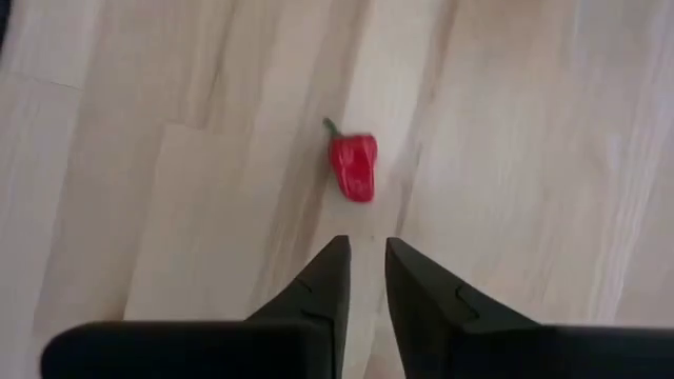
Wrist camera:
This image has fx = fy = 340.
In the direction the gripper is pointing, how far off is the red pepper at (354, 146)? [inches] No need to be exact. Approx. 3 inches.
